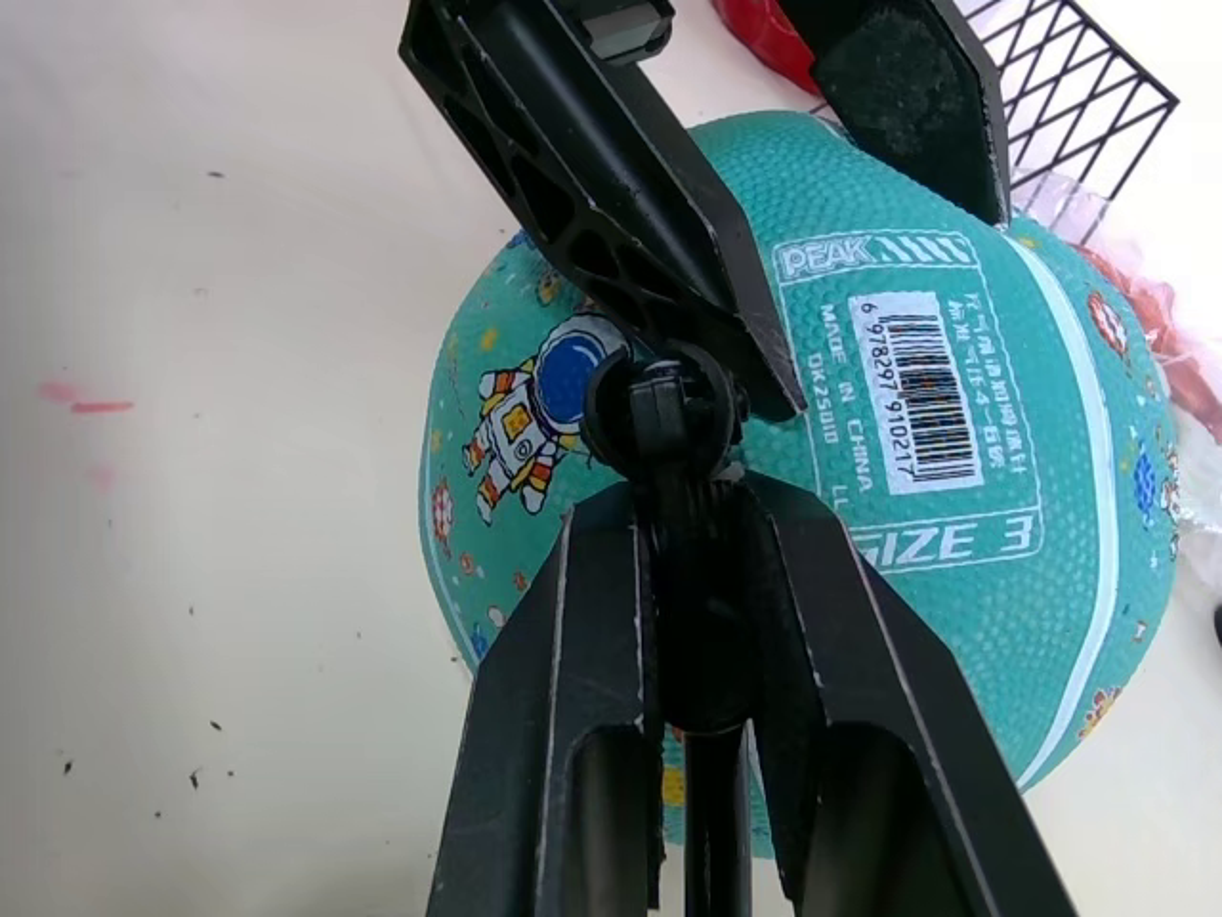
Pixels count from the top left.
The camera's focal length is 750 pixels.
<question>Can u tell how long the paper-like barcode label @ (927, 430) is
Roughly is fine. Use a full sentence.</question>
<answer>The longest side of the paper-like barcode label @ (927, 430) is approximately 0.03 m.</answer>
